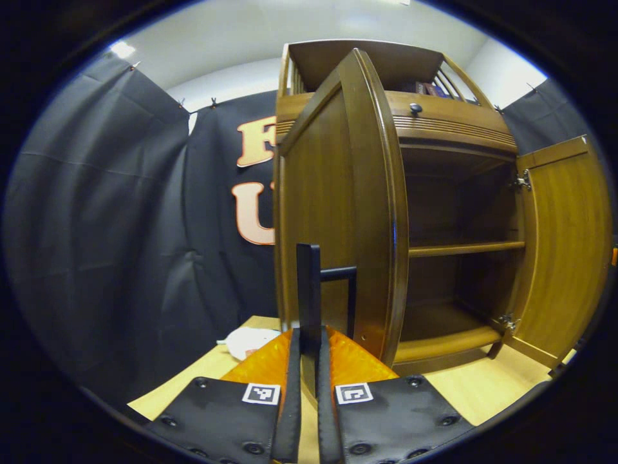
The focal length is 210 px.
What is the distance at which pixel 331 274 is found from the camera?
0.14 meters

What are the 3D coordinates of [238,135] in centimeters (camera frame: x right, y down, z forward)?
(-36.1, -56.4, 91.0)

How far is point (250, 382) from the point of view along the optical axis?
6.6 cm

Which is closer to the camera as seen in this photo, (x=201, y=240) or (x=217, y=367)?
(x=217, y=367)

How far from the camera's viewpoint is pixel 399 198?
0.411 feet

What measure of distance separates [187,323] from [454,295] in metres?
1.15

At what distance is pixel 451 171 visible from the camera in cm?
49.0

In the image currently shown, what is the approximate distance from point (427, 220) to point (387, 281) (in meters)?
0.62

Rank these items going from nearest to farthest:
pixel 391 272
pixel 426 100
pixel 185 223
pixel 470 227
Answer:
pixel 391 272 < pixel 426 100 < pixel 470 227 < pixel 185 223

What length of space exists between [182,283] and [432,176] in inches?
44.22

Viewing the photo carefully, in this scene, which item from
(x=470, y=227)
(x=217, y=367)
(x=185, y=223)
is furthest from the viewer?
(x=185, y=223)

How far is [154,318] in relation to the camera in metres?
0.61

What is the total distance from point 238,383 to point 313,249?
0.09 meters

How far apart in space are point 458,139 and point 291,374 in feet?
1.57

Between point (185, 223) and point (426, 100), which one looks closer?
point (426, 100)

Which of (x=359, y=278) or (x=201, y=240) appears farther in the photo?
(x=201, y=240)

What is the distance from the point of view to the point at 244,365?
80 millimetres

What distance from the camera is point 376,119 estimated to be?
125 mm

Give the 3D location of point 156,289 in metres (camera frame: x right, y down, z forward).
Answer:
(-0.638, 0.266, 0.654)

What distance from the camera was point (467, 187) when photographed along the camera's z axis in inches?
20.99

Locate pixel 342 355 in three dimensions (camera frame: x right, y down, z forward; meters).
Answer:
(0.019, 0.077, 0.094)

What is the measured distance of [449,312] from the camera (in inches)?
20.54

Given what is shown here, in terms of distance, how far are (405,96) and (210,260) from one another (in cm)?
104.2
